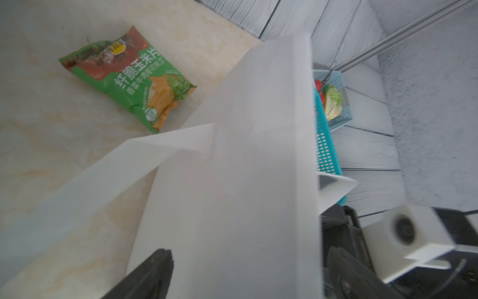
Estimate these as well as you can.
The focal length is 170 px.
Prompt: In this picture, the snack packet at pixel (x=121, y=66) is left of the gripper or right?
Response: Left.

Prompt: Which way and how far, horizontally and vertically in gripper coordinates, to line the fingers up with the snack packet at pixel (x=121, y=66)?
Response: Left by 0.188 metres, up by 0.090 metres.

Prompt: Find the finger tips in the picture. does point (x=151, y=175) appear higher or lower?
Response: Higher.

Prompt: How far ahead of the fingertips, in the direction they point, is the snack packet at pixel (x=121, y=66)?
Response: Around 0.225 metres.

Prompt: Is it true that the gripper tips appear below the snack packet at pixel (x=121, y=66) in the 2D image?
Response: Yes.

